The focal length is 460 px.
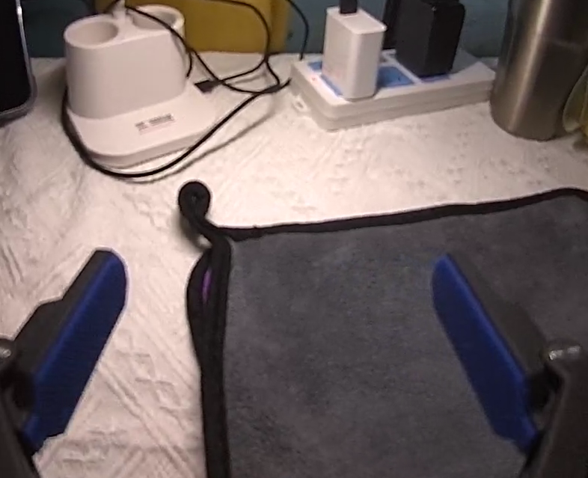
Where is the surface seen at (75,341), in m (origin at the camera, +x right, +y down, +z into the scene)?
(-0.044, 0.023, 0.086)

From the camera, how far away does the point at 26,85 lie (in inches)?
11.46

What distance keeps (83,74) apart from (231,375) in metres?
0.227

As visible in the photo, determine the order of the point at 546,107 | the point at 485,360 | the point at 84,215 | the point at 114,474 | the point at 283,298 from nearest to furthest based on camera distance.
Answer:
1. the point at 485,360
2. the point at 114,474
3. the point at 283,298
4. the point at 84,215
5. the point at 546,107

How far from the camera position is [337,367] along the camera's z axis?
19.9 centimetres

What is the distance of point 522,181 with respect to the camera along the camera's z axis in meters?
0.324

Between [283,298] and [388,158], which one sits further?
[388,158]

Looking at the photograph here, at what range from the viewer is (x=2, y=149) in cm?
28.2

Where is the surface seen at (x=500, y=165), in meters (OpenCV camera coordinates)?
(0.166, -0.052, 0.336)

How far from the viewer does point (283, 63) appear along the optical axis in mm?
389

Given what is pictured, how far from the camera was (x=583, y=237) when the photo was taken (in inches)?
10.64

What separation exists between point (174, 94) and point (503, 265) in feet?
0.858

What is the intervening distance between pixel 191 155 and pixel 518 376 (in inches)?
10.50

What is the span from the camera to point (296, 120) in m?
0.344

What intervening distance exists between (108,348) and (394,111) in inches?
10.91

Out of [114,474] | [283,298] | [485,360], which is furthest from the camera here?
[283,298]

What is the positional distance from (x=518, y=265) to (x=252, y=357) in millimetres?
168

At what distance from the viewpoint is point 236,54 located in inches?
15.16

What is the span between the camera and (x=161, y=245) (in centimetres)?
25.1

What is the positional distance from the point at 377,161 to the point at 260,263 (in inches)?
5.22

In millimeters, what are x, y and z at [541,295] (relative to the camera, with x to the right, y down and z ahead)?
(143, 40, 240)

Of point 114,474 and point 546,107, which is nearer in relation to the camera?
point 114,474

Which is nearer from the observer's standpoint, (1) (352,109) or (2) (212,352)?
(2) (212,352)
